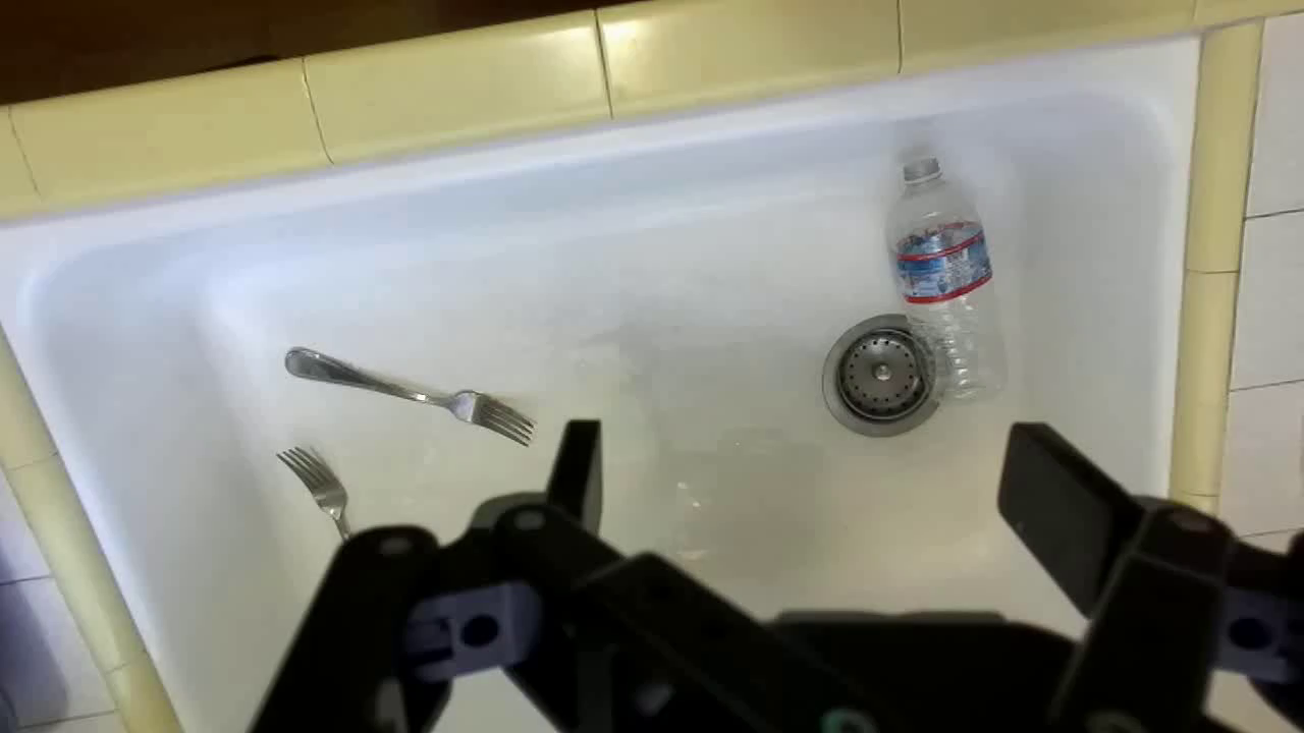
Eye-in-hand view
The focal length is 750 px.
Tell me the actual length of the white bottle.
20.5 centimeters
